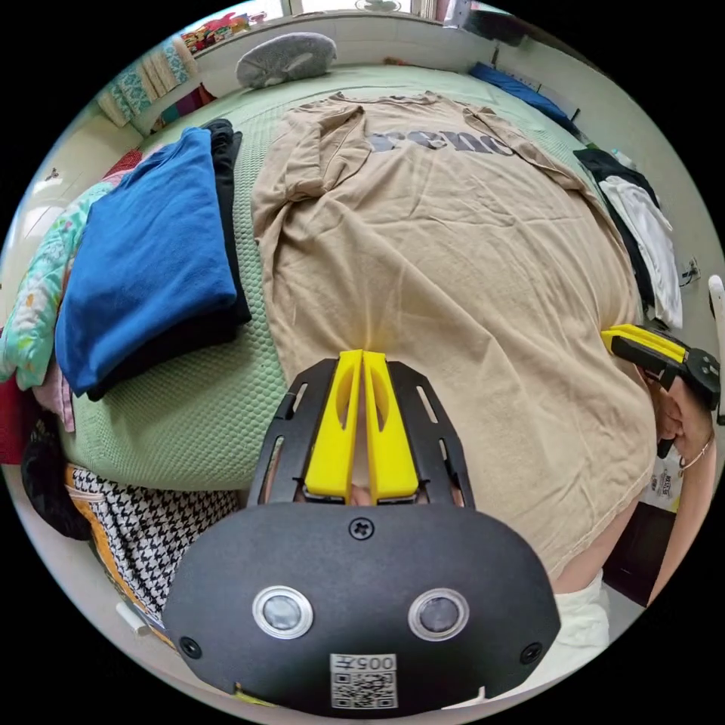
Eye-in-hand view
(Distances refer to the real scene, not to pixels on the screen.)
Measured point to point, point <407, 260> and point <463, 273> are 2.1 inches apart.
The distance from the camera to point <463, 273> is 7.0 inches.
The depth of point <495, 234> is 7.1 inches.
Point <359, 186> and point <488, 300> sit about 7.4 inches from each other.
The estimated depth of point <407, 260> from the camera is 7.1 inches.
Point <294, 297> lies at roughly 7.3 inches from the camera.
